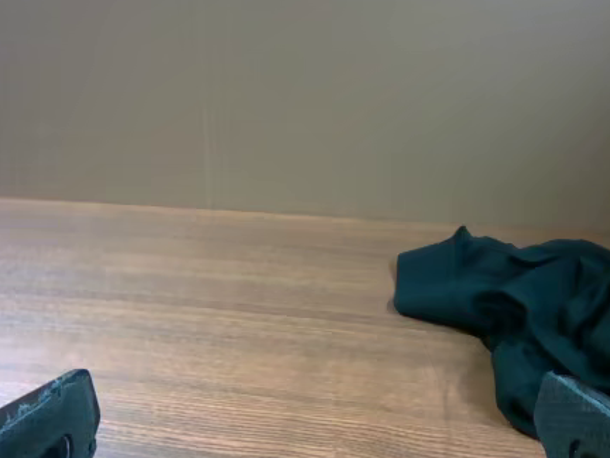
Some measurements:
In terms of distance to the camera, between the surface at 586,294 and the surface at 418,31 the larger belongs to the surface at 418,31.
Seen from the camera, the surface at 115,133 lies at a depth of 627 mm.
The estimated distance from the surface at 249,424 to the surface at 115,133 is 460 mm.
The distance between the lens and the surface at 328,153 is 594 mm.
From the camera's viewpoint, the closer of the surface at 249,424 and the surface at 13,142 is the surface at 249,424.
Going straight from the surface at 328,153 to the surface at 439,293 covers 254 mm.
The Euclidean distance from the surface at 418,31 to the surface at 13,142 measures 565 mm.
